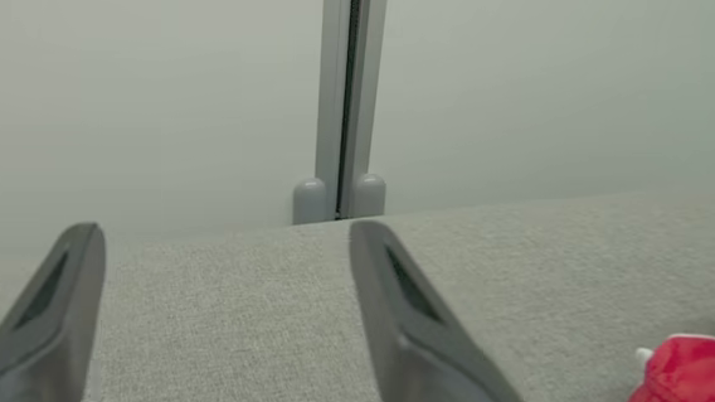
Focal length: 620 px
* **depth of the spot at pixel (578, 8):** 73.9 centimetres
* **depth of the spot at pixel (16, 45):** 54.8 centimetres
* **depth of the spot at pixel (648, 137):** 86.6 centimetres
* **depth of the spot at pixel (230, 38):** 62.3 centimetres
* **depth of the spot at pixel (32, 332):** 7.2 centimetres
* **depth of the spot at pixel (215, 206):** 70.7 centimetres
